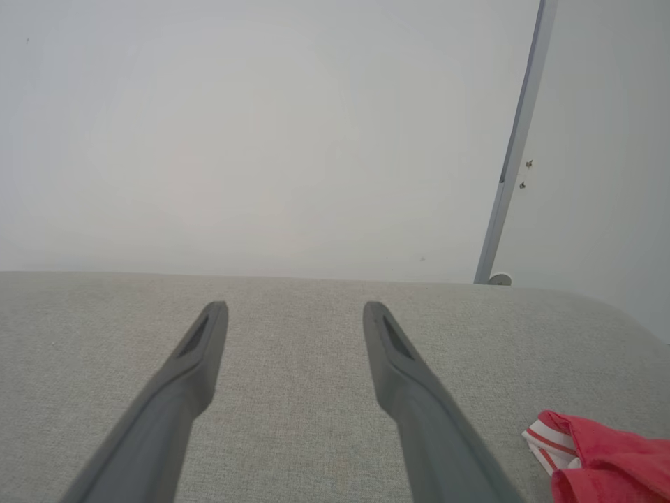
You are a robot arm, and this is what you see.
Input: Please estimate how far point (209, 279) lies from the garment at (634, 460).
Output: 43.9 cm
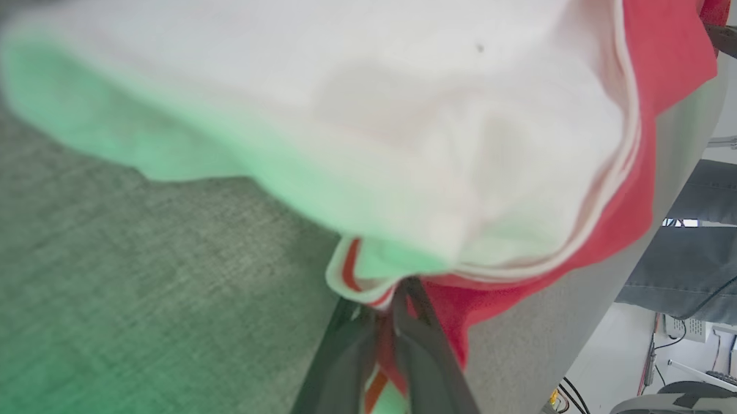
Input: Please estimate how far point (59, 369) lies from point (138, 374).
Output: 1.5 cm
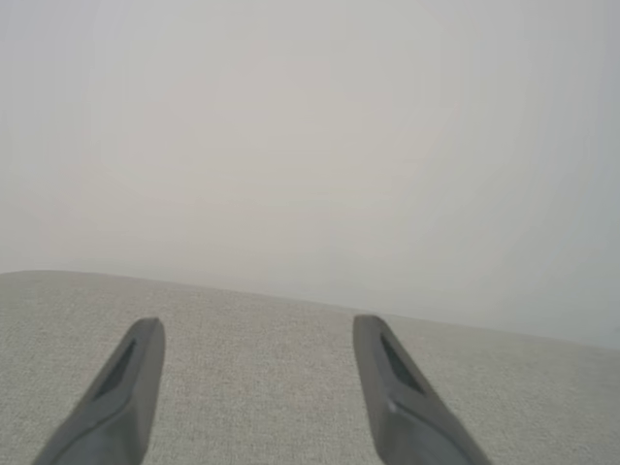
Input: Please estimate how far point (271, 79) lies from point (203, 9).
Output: 11.0 cm
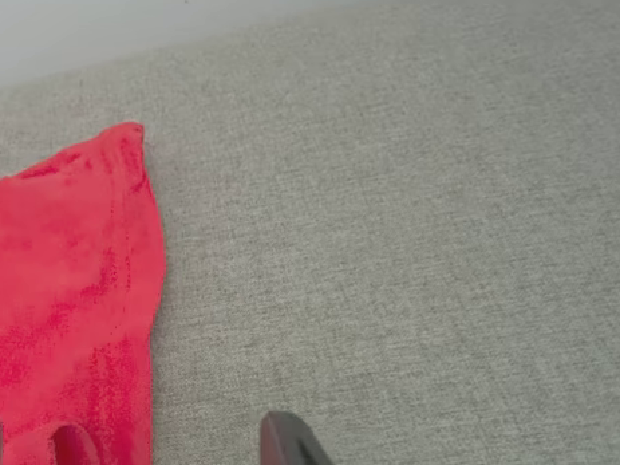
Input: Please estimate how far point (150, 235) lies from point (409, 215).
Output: 9.1 cm
